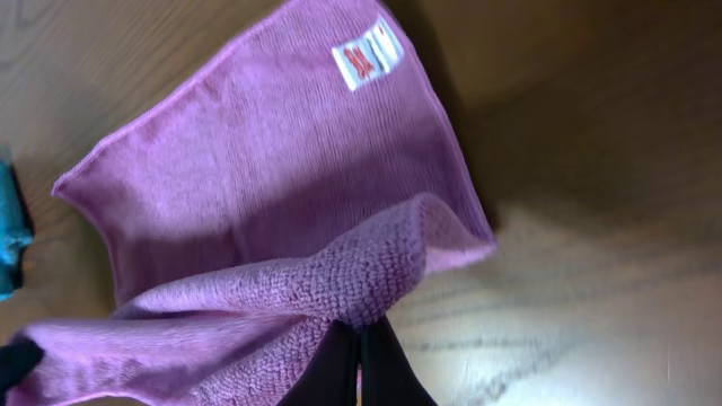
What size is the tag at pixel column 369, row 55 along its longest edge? roughly 1.2 inches
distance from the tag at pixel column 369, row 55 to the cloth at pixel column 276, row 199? roughly 3.6 inches
